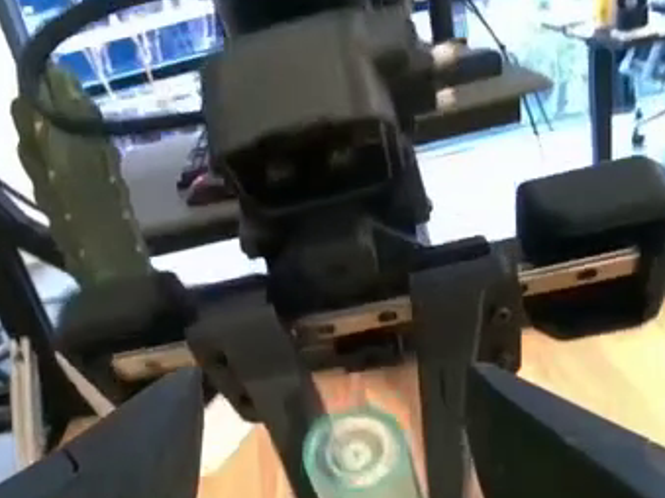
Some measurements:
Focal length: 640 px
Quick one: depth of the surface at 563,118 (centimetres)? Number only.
339.8
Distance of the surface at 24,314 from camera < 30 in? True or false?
true
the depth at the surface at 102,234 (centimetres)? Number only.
45.7
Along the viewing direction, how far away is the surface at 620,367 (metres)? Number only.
0.573
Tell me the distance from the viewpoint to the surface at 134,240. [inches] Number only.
18.8
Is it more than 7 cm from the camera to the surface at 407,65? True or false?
true
